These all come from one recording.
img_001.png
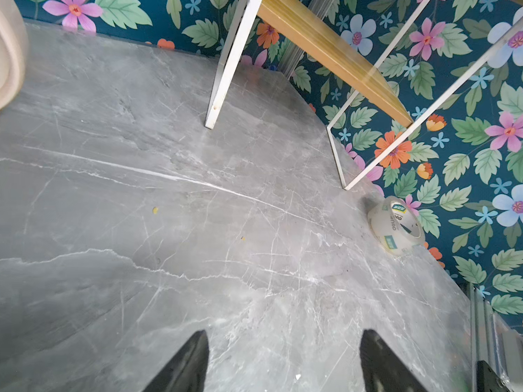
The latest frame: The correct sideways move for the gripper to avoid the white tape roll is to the left.
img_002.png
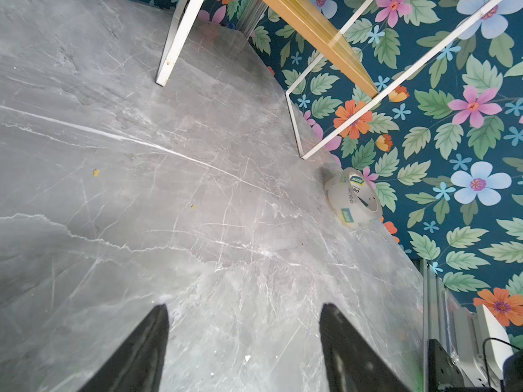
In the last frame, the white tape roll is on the right.
